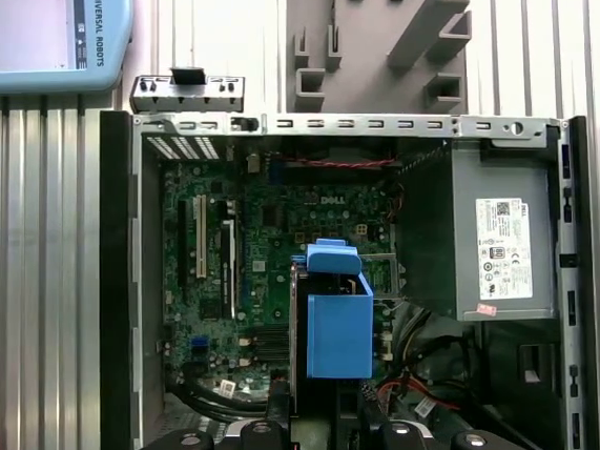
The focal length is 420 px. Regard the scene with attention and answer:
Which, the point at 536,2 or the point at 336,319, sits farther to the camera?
the point at 536,2

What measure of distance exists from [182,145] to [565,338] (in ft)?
1.156

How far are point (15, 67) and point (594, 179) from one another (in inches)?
26.09

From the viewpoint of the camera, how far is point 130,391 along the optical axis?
11.00 inches

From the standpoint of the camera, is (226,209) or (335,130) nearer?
(335,130)

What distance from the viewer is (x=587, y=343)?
0.307 m

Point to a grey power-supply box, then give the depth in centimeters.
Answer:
(498, 249), 31.9 centimeters

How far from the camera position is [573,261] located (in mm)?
314

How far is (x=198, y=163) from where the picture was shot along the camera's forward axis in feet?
1.455

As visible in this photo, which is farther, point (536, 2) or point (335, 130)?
point (536, 2)

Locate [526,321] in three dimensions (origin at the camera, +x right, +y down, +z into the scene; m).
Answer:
(0.211, 0.089, 0.382)

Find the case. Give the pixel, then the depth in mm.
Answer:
(330, 126), 299 mm

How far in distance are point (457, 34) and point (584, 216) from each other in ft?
0.811

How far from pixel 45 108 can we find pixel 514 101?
1.769 ft

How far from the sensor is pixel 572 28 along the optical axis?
1.665 ft

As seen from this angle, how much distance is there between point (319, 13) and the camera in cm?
47.6

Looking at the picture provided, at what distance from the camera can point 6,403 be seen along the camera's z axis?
0.432 meters

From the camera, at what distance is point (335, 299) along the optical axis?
4.96 inches

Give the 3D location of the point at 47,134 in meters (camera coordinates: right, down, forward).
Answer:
(-0.276, -0.099, 0.451)
